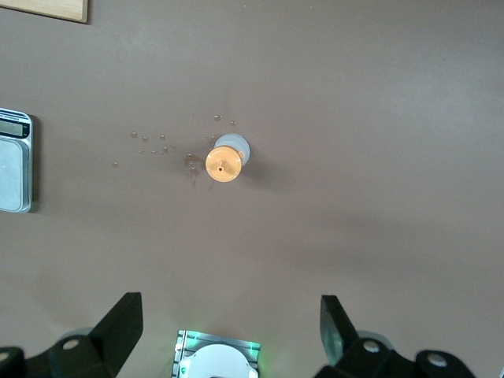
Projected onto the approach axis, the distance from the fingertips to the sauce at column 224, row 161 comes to 292 mm.
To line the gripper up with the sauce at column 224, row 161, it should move 30 mm left and 68 mm up.
